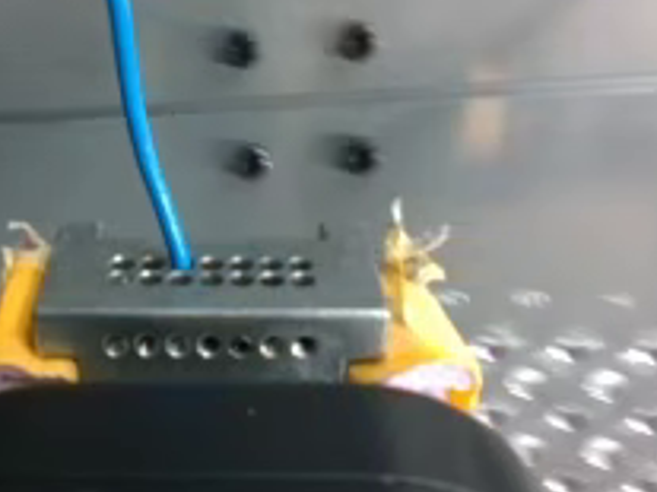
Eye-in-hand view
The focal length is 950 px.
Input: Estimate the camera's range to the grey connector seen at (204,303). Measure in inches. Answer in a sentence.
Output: The distance from the camera to the grey connector seen at (204,303) is 4.5 inches.
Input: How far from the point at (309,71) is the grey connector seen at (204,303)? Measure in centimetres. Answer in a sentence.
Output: The straight-line distance between the grey connector seen at (204,303) and the point at (309,71) is 15.0 centimetres.
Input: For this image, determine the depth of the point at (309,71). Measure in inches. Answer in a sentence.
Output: Seen from the camera, the point at (309,71) lies at a depth of 10.0 inches.
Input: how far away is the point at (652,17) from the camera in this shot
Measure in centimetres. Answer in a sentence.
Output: From the viewpoint of this photo, the point at (652,17) is 23.9 centimetres away.
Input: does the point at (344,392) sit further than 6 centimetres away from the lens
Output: yes
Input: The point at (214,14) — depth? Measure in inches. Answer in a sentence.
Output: The point at (214,14) has a depth from the camera of 10.0 inches.
